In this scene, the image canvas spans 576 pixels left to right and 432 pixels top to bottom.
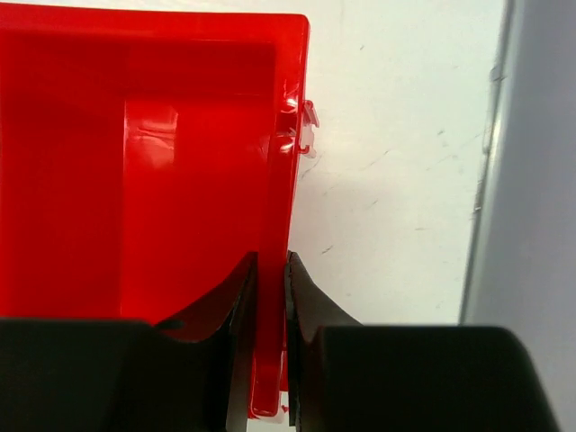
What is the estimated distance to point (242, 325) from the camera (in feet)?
0.281

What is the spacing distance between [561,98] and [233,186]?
9.99 inches

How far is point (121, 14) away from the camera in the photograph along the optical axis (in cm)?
11.7

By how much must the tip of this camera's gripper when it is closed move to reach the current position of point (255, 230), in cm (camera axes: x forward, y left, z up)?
(5.8, 1.3, 1.1)

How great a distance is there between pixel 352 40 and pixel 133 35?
0.153 meters

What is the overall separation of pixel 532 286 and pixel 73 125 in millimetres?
335

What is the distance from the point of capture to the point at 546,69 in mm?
268

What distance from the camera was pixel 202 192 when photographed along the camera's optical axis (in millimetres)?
203

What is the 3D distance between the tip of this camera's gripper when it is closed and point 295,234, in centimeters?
9.3

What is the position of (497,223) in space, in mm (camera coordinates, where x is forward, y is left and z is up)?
(292, -174, -2)

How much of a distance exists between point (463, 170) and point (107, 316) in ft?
0.863

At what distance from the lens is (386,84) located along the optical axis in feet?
0.777

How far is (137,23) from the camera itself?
117mm

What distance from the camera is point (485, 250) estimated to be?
0.293 m

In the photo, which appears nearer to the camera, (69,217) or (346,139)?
(69,217)

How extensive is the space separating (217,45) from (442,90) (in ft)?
0.617

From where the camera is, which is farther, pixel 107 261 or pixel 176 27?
pixel 107 261

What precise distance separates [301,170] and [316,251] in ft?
0.189

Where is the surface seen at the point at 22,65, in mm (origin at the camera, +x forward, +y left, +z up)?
(128, 97, 57)

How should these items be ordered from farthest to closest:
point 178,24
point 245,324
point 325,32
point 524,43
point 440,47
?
point 524,43, point 440,47, point 325,32, point 178,24, point 245,324

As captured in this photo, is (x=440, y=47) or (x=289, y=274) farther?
(x=440, y=47)

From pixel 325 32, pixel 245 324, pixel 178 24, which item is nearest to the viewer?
pixel 245 324

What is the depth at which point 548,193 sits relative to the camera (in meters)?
0.271

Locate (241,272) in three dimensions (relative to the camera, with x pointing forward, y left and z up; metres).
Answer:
(0.119, 0.016, -0.017)

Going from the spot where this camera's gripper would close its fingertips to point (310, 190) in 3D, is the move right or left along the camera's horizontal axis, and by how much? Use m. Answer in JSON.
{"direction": "right", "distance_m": 0.022}

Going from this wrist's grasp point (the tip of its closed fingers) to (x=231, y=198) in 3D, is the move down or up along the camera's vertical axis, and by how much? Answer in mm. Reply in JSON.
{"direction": "up", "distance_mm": 30}

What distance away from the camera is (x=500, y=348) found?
33mm
